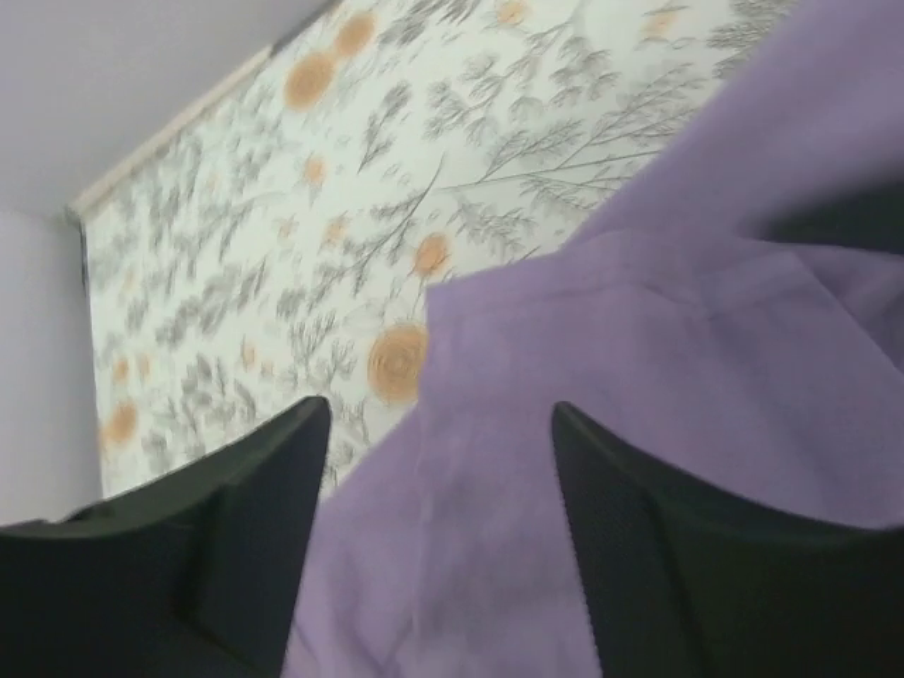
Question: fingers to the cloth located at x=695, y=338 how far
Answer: I estimate 11.0 centimeters.

